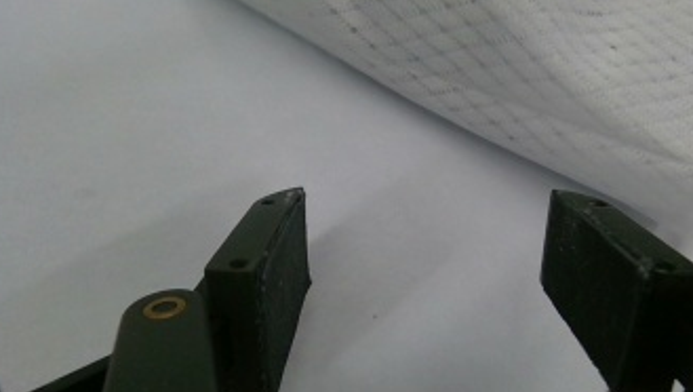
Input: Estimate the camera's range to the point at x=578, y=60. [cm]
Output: Around 13.2 cm.
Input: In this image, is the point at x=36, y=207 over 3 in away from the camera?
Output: Yes.
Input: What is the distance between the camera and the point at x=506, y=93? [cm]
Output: Around 14.2 cm.
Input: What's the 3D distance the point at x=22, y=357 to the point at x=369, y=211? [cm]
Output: Around 9.4 cm.
